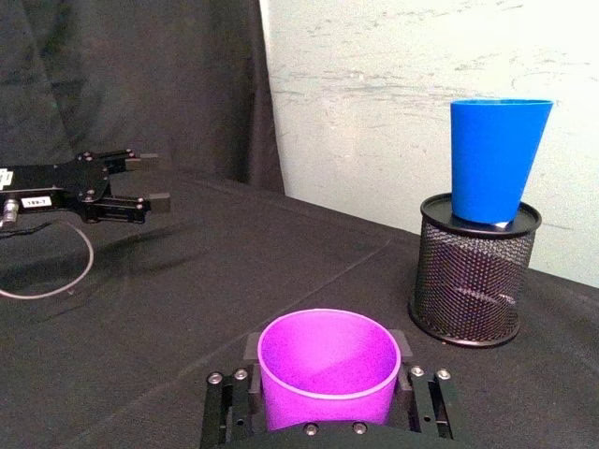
Which is nearer to the camera, would you say: the cup @ (329, 369) or the surface at (248, 143)? Format: JSON
=> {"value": "cup @ (329, 369)"}
Does the surface at (357, 290) appear closer to the camera than the surface at (163, 147) in this picture? Format: JSON
=> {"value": true}
Give the depth of the surface at (371, 360) relative to the camera. In cm, please. Format: JSON
=> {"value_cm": 15.8}
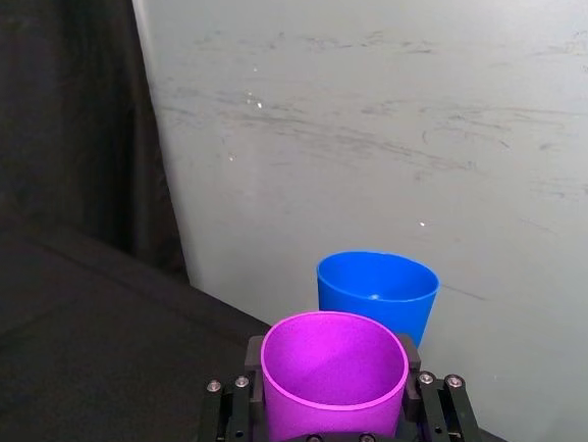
Which is nearer to the camera, would you say: the purple cup @ (332, 387) or the surface at (237, 67)? Format: JSON
=> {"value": "purple cup @ (332, 387)"}
Does the surface at (203, 109) appear closer to the camera than the surface at (84, 326) in this picture? Format: JSON
=> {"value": false}
Give the depth of the surface at (280, 45) relative to the camera. In cm, please. Format: JSON
=> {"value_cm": 63.8}
